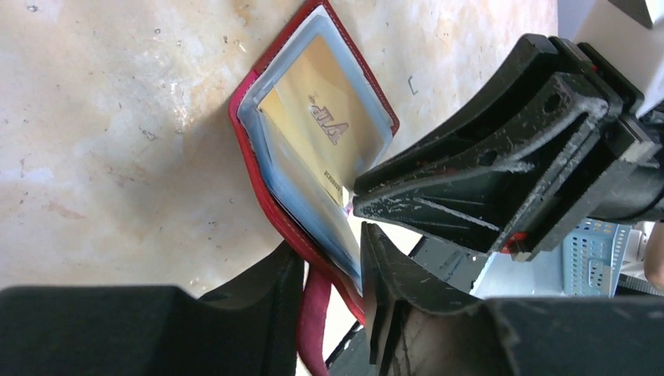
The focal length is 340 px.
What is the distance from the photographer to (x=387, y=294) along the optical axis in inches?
2.97

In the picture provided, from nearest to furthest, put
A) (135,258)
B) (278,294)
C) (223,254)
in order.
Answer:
1. (278,294)
2. (135,258)
3. (223,254)

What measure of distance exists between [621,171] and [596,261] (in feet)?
2.21

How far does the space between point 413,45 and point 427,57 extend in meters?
0.02

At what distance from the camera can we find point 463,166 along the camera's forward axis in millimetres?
159

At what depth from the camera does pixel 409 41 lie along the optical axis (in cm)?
24.6

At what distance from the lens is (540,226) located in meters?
0.17

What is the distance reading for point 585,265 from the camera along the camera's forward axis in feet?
2.22

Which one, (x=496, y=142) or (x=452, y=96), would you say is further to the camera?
(x=452, y=96)

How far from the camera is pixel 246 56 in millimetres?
157

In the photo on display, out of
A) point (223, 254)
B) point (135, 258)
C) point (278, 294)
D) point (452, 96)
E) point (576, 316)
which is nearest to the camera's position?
point (576, 316)

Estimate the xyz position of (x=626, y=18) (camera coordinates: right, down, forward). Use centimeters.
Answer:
(11.6, -6.8, 13.4)

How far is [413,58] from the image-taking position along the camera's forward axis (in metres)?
0.25

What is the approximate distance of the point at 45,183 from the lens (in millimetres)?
112

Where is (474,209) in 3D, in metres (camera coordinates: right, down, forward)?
(0.073, 0.012, 0.180)

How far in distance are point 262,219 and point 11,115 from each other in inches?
4.05

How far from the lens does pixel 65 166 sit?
0.378 feet

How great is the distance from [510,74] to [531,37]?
0.02 m

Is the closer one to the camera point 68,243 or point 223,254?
point 68,243

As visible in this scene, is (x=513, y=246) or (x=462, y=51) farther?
(x=462, y=51)

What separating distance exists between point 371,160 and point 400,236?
0.265 ft

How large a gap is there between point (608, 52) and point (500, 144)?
5.7 cm

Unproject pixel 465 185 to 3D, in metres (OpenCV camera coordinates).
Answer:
(0.066, -0.001, 0.173)
